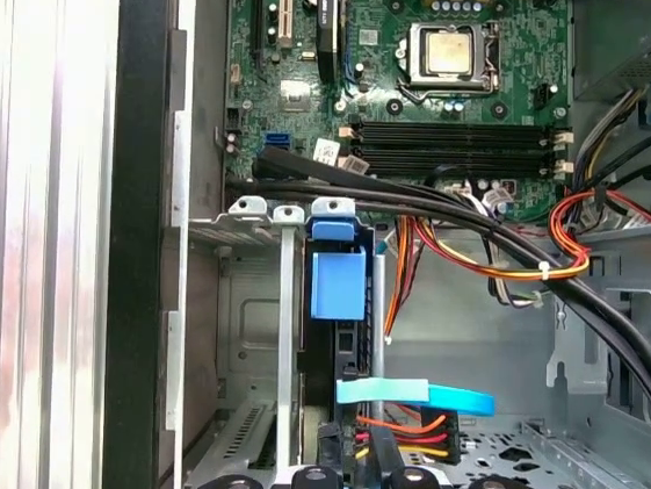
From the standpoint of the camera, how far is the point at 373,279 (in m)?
0.194

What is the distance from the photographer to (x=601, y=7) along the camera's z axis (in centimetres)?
30.9

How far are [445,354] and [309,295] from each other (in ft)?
0.605

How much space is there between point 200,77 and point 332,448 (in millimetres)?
224

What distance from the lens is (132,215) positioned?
167 millimetres

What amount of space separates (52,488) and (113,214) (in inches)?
10.93

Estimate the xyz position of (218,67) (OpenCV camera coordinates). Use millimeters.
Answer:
(-72, -120, 315)

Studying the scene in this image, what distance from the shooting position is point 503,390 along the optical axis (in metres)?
0.329

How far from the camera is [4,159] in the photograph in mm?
347

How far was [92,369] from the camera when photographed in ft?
1.094

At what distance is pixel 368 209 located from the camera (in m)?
0.254

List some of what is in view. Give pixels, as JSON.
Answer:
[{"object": "light blue data cable", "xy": [420, 392]}]

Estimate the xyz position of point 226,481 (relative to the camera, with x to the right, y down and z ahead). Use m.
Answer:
(-0.023, 0.055, 0.103)

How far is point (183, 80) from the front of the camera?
0.178m

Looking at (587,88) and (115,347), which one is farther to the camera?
(587,88)

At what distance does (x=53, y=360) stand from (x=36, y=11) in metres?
0.265

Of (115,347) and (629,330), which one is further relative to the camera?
(629,330)

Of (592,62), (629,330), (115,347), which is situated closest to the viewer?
(115,347)
